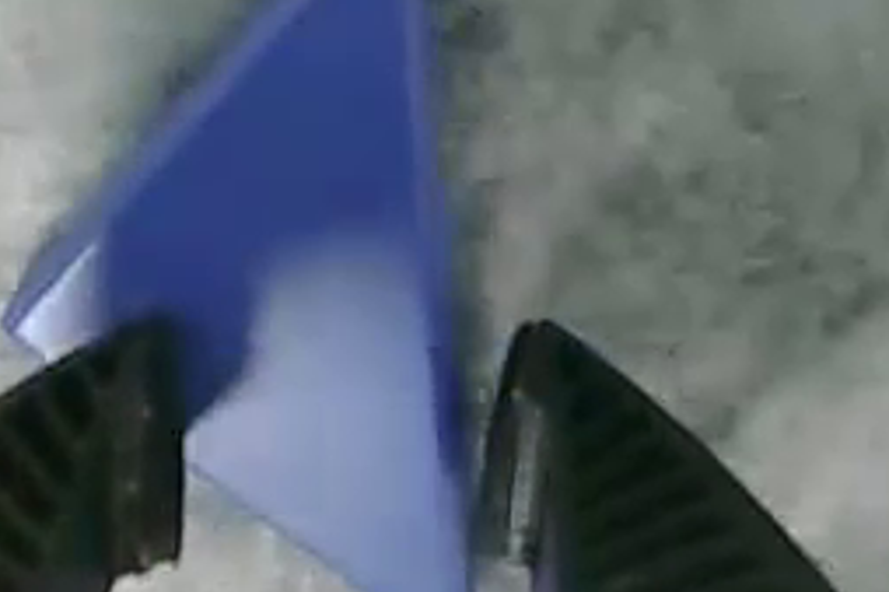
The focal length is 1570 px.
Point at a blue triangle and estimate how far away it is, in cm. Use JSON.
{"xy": [323, 208], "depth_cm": 11.3}
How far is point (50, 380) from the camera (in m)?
0.114
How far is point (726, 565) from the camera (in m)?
0.099
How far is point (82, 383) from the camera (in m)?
0.116
